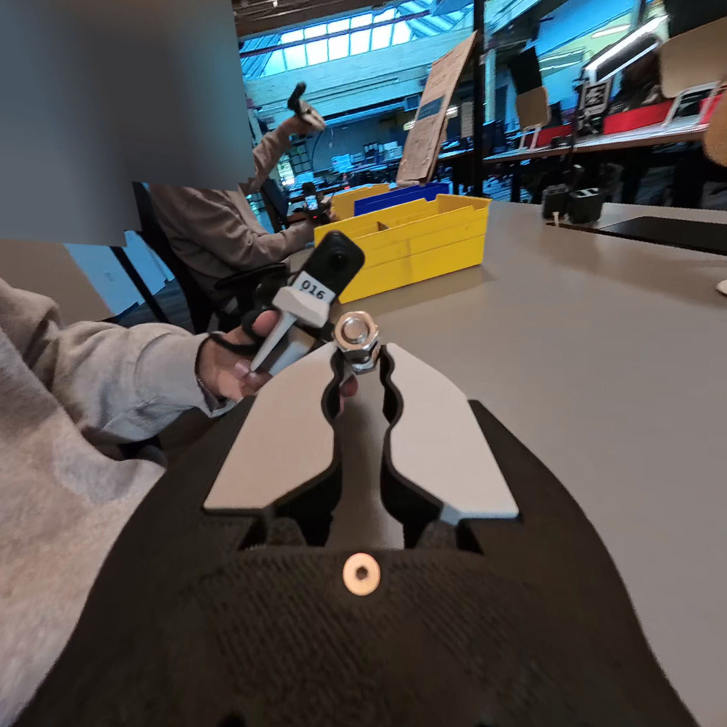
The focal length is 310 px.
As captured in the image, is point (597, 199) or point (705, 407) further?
point (597, 199)

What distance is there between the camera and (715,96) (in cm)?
137.8

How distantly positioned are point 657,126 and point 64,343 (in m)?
2.813

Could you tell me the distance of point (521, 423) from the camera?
0.243m

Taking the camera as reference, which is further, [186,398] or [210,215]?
[210,215]

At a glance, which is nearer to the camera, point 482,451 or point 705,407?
point 482,451

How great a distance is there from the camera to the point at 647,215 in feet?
1.899

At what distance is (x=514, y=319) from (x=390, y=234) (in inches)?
8.99

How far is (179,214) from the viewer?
2.831 feet

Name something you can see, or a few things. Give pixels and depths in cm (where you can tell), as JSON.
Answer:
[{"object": "hex nut", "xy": [356, 334], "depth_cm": 11.8}, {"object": "black mat", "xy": [668, 236], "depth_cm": 47.7}, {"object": "blue bin", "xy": [393, 197]}, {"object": "grey table", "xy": [570, 354], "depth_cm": 29.9}, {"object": "yellow bin", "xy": [413, 251], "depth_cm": 50.2}]

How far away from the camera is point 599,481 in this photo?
0.633 feet

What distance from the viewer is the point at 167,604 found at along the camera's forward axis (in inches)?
1.83

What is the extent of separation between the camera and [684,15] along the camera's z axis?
4.176ft

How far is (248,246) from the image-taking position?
0.958m

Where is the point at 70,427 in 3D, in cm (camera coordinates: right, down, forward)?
(-25.3, 5.5, 26.3)

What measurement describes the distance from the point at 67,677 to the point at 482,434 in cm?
8.8

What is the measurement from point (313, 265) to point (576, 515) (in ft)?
0.906

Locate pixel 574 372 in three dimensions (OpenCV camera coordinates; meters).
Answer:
(0.192, 0.008, 0.277)
